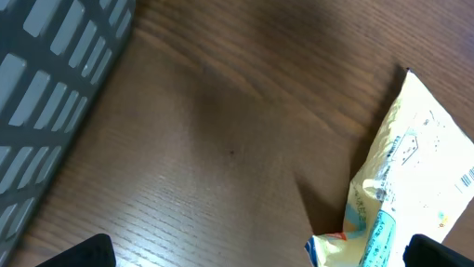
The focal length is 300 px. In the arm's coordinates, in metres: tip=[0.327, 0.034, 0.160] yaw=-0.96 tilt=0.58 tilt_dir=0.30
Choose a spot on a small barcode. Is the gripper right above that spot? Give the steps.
Small barcode: pixel (470, 177)
Where the gripper would land: (216, 201)
Error right in the image ≈ 0.221 m
Error up in the image ≈ 0.024 m
Image right, in the arm's axes = (cos(yaw), sin(yaw)) = (cos(-0.96), sin(-0.96)) = (0.574, -0.819)
Image up, in the arm's axes = (-sin(yaw), cos(yaw)) = (0.819, 0.574)
Move = error right × image right + error up × image up = 0.221 × (0.574, -0.819) + 0.024 × (0.819, 0.574) = (0.147, -0.167) m
New position = tip + move = (0.327, 0.034) + (0.147, -0.167) = (0.474, -0.133) m
Distance to move = √(0.147² + (-0.167)²) = 0.222 m
Lined up (within 0.02 m)? 0.222 ≥ 0.02, so no
